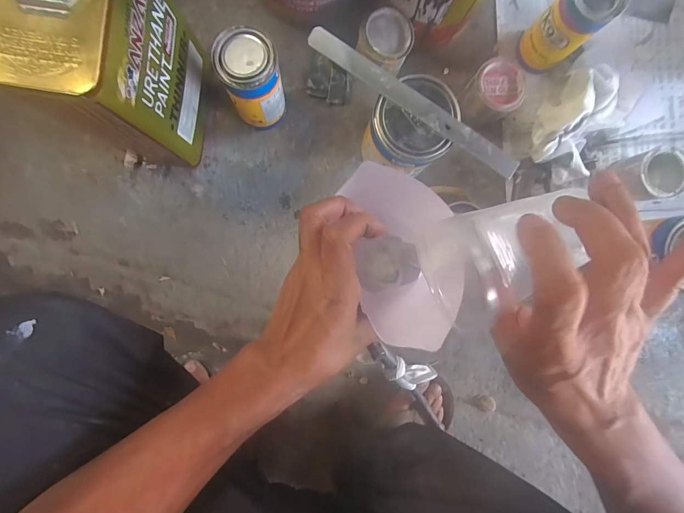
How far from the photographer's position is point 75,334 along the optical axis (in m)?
0.244

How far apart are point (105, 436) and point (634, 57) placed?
0.860 m

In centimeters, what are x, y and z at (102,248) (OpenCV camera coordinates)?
(-37.4, -1.3, 53.3)

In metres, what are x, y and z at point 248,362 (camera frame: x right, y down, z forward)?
(-0.070, 0.079, 0.257)

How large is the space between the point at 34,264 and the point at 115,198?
0.571ft

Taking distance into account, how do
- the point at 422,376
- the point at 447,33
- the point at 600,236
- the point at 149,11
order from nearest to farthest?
the point at 600,236, the point at 149,11, the point at 422,376, the point at 447,33

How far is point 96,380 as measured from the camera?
243 millimetres

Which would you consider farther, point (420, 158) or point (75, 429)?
point (420, 158)

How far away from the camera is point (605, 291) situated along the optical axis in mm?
172

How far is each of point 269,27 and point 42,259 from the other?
509mm

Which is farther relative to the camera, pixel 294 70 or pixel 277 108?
pixel 294 70

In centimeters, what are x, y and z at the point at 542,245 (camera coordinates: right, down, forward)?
(10.1, -0.6, 17.3)

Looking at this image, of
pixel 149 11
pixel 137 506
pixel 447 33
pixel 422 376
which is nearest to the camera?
pixel 137 506

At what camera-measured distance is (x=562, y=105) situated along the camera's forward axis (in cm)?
50.5

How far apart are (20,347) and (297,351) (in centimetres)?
17.7

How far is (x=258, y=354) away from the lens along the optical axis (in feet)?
0.841

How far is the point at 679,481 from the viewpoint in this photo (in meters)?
0.234

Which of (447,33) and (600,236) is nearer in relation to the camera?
(600,236)

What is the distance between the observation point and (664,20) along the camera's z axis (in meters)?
0.574

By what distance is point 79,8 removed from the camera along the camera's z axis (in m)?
0.277

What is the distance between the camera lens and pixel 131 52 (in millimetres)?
313

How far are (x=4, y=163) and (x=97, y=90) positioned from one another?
0.374m

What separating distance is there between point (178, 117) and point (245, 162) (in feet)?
0.389
